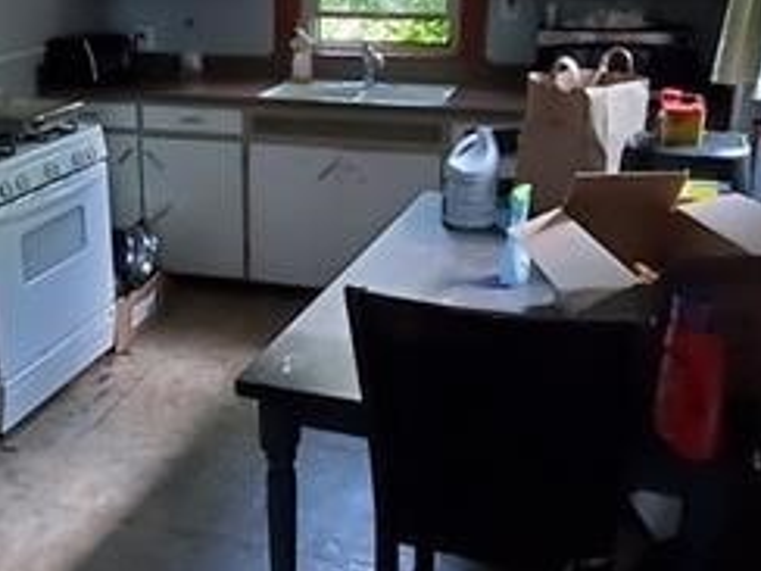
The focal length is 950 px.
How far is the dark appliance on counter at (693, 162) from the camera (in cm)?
265.2
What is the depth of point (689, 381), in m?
1.416
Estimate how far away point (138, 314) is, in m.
3.723
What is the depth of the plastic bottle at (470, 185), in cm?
228.5
